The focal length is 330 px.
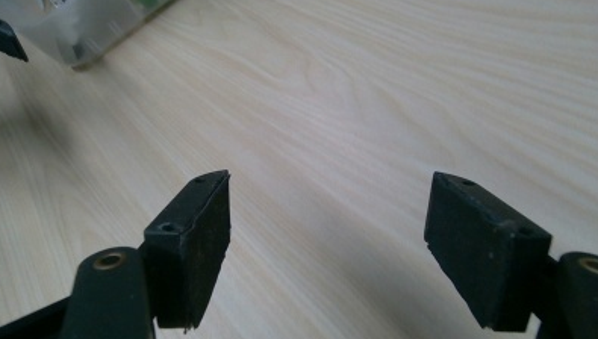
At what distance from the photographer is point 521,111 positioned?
0.17m

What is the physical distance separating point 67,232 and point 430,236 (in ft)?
0.73

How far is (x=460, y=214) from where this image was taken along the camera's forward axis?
0.08 metres

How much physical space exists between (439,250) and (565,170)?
10.3 centimetres

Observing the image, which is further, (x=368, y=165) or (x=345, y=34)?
(x=345, y=34)

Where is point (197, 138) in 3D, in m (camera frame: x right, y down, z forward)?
(-0.068, -0.021, 0.221)

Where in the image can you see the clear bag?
[97,24]

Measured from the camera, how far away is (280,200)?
18.1 centimetres

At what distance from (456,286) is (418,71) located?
0.488ft

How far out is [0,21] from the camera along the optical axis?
0.639 ft

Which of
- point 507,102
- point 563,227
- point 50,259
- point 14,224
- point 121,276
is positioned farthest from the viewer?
point 14,224

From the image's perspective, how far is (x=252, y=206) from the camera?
0.18 meters

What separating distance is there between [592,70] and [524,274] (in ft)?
0.54

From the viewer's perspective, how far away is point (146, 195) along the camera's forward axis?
20.8 cm

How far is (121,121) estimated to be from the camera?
0.25 m

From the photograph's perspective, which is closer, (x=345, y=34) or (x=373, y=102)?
(x=373, y=102)

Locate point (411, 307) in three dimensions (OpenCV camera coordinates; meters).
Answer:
(0.048, 0.059, 0.140)

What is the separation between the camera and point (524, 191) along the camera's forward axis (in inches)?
5.92
